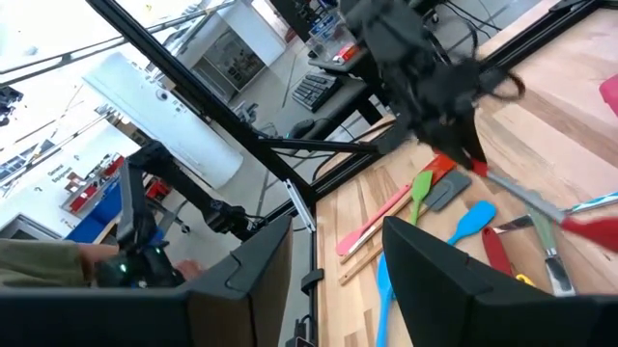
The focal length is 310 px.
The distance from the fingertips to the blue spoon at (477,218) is 17.4 in.
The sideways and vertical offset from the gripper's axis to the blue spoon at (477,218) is 9.6 in right and 6.8 in down.
